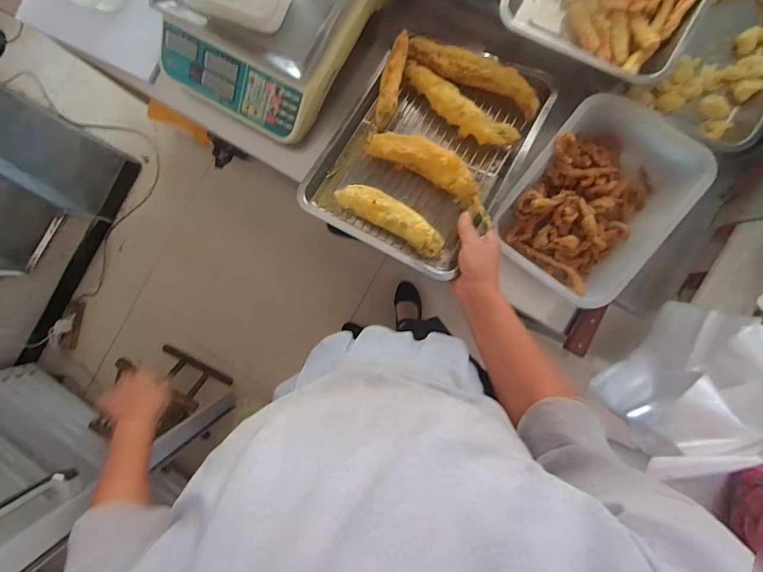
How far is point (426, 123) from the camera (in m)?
0.594
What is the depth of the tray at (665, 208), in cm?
60.9
